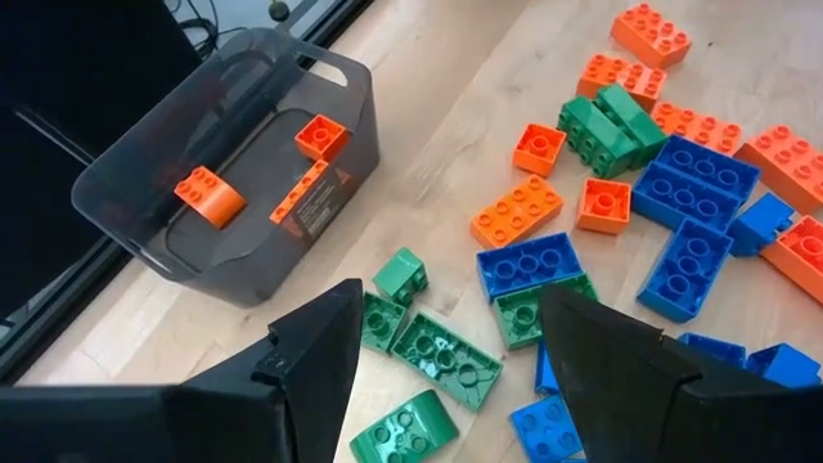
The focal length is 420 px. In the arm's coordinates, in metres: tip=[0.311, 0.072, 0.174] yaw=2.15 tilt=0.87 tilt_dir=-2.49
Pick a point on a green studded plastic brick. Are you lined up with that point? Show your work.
Green studded plastic brick: at (453, 364)
Where the gripper would land, going straight down: (458, 406)
Error right in the image ≈ -0.001 m
Error up in the image ≈ 0.024 m
Image right, in the arm's axes = (cos(yaw), sin(yaw)) = (cos(2.15), sin(2.15)) = (-0.547, 0.837)
Image up, in the arm's axes = (-sin(yaw), cos(yaw)) = (-0.837, -0.547)
Move = error right × image right + error up × image up = -0.001 × (-0.547, 0.837) + 0.024 × (-0.837, -0.547) = (-0.020, -0.014) m
New position = tip + move = (0.311, 0.072) + (-0.020, -0.014) = (0.291, 0.058) m
Length of the move = √((-0.020)² + (-0.014)²) = 0.024 m
Lined up (within 0.02 m)? 0.024 ≥ 0.02, so no
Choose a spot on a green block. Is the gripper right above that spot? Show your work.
Green block: at (401, 281)
Where the gripper would land, going straight down: (458, 406)
Error right in the image ≈ -0.034 m
Error up in the image ≈ 0.076 m
Image right, in the arm's axes = (cos(yaw), sin(yaw)) = (cos(2.15), sin(2.15)) = (-0.547, 0.837)
Image up, in the arm's axes = (-sin(yaw), cos(yaw)) = (-0.837, -0.547)
Move = error right × image right + error up × image up = -0.034 × (-0.547, 0.837) + 0.076 × (-0.837, -0.547) = (-0.045, -0.070) m
New position = tip + move = (0.311, 0.072) + (-0.045, -0.070) = (0.266, 0.002) m
Length of the move = √((-0.045)² + (-0.070)²) = 0.083 m
Lined up (within 0.02 m)? 0.083 ≥ 0.02, so no
